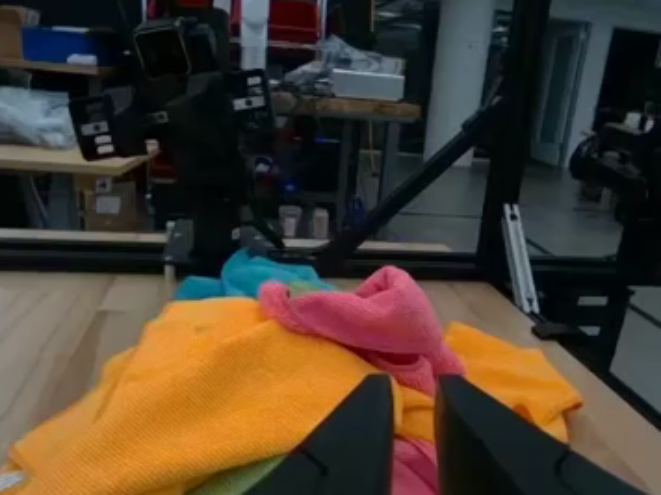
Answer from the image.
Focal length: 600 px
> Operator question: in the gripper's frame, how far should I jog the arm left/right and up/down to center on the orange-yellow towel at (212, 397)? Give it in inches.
Left by 3.7 in and down by 3.9 in
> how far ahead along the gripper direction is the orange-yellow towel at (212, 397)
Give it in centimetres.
~18.5 cm
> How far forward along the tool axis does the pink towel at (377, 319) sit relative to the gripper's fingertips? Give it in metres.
~0.251 m
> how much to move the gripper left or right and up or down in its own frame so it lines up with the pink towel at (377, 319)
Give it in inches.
Left by 0.2 in and down by 3.2 in
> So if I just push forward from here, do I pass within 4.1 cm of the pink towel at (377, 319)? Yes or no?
No
